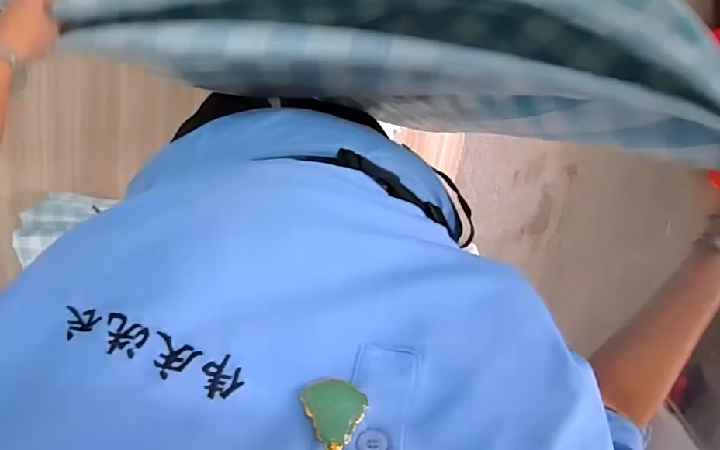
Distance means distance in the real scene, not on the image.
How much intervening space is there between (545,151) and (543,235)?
0.362 metres

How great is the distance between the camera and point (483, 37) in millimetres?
508

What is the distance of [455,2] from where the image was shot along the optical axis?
0.476 meters

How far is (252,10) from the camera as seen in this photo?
53.3 centimetres

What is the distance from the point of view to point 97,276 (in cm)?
16.1

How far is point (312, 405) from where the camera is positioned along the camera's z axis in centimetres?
17.0

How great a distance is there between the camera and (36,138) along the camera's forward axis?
3.818 feet

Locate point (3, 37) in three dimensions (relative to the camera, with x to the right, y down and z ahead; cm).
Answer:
(-31.7, -16.5, 31.5)

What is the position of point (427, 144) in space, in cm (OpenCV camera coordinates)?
(20.3, -23.1, 138.2)

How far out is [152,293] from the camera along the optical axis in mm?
162

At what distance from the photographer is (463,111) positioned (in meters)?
0.705

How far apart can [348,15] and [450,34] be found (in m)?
0.130

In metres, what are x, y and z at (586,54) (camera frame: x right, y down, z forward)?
(0.245, -0.163, 0.435)

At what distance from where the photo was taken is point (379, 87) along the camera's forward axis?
1.794 ft

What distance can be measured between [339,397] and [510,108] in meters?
0.548

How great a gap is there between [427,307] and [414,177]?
203 millimetres
